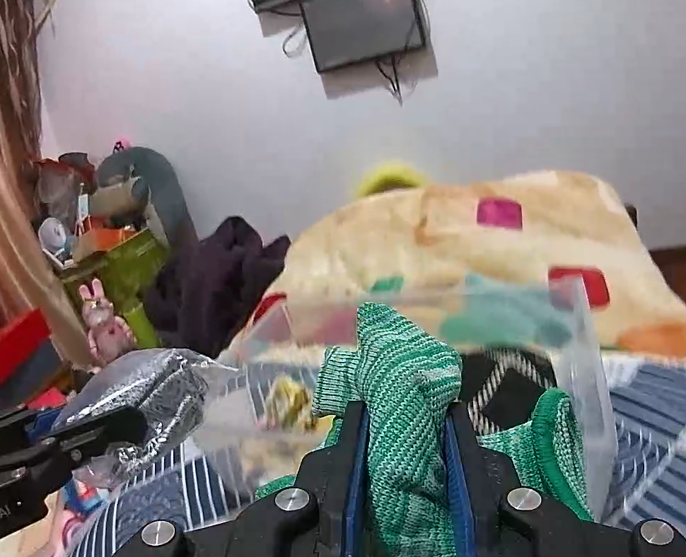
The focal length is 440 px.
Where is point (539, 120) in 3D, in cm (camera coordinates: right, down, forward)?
(67.9, -57.9, 137.6)

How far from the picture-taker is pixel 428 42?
1.356 meters

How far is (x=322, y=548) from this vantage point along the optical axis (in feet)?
0.211

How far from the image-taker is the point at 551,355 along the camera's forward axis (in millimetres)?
317

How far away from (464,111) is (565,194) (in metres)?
0.800

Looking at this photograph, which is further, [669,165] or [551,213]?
[669,165]

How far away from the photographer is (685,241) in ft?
4.529

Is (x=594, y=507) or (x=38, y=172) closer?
(x=594, y=507)

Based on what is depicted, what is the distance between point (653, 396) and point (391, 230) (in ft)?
2.058

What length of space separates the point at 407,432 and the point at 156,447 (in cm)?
14.0

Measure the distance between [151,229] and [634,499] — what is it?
73.71 inches

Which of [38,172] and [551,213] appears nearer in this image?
[551,213]

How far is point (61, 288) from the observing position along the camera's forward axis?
1.639 m

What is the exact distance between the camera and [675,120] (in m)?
1.201

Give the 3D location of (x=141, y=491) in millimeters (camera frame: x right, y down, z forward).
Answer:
(-176, 173, 309)

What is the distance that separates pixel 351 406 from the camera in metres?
0.111

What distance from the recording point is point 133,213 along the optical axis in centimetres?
175.6

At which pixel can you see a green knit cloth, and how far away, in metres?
(407,408), 0.101 metres
